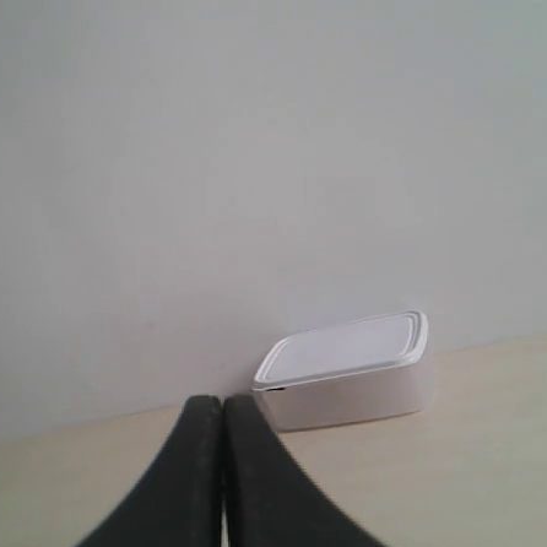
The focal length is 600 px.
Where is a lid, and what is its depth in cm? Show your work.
Location: (391, 340)
Edge pixels: (261, 364), (426, 334)
Apparent size = sqrt((426 - 261)^2 + (364 - 334)^2) = 168 px
True size ≈ 20.3 cm
Distance = focal length * true size / apparent size = 600 * 20.3 / 168 = 72.5 cm
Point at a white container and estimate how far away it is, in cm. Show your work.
Location: (361, 371)
Edge pixels: (253, 387), (427, 360)
Apparent size = sqrt((427 - 253)^2 + (387 - 360)^2) = 176 px
True size ≈ 19.6 cm
Distance = focal length * true size / apparent size = 600 * 19.6 / 176 = 66.8 cm
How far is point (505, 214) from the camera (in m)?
0.663
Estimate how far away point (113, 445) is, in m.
0.840
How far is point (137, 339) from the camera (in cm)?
87.9
